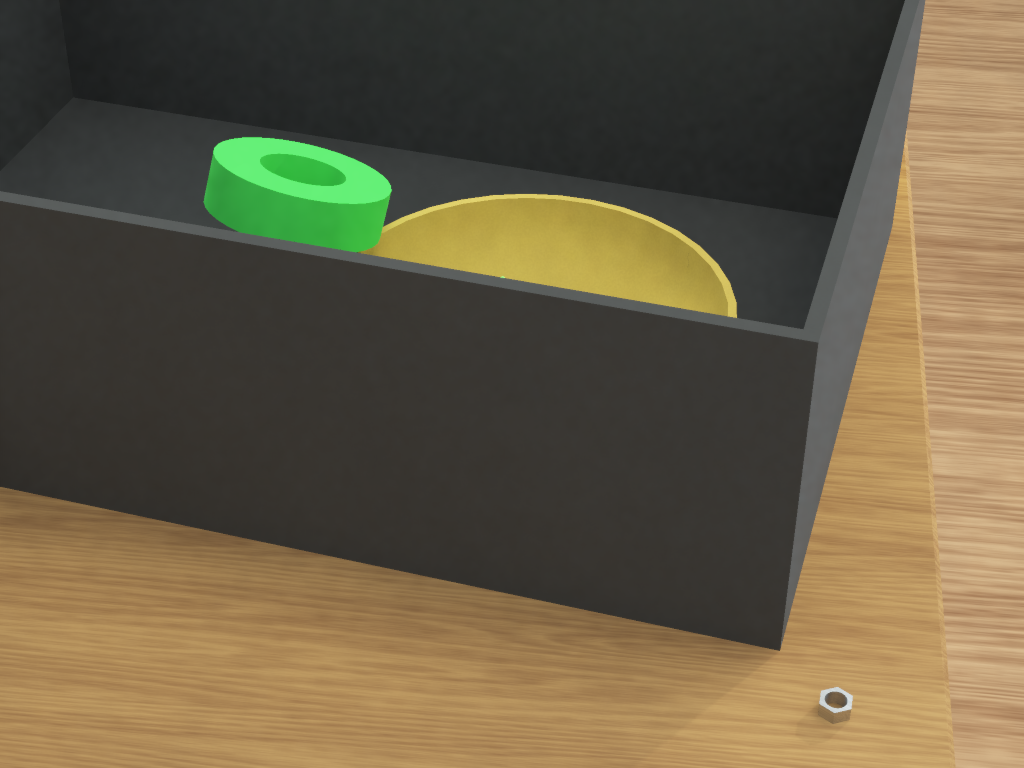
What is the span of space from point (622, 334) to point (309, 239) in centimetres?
16.5

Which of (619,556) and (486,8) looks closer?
(619,556)

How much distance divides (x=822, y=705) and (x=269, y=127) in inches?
15.99

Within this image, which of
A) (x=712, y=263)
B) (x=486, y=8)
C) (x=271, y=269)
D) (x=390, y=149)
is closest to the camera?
(x=271, y=269)

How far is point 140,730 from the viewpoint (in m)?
0.580

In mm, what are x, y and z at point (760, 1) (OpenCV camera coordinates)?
(98, -151, 759)

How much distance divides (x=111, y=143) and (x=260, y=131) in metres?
0.066

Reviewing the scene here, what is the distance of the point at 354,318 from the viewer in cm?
57.9

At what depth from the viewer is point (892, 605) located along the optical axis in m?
0.625

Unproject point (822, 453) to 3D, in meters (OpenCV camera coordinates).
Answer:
(0.102, 0.023, 0.636)

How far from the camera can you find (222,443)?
0.626m

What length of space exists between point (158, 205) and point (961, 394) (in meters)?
1.536

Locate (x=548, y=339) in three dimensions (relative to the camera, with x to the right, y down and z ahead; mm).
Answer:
(11, -13, 563)

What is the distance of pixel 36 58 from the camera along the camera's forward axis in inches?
33.33

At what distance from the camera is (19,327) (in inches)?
24.50

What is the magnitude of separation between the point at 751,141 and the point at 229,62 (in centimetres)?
23.3

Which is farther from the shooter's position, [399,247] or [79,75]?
[79,75]

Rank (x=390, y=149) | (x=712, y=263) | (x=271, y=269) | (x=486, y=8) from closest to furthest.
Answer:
(x=271, y=269) → (x=712, y=263) → (x=486, y=8) → (x=390, y=149)

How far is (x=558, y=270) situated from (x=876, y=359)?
4.95 inches

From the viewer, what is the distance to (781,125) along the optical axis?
2.587 ft

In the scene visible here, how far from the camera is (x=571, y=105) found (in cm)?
81.2

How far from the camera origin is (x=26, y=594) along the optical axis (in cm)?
62.7
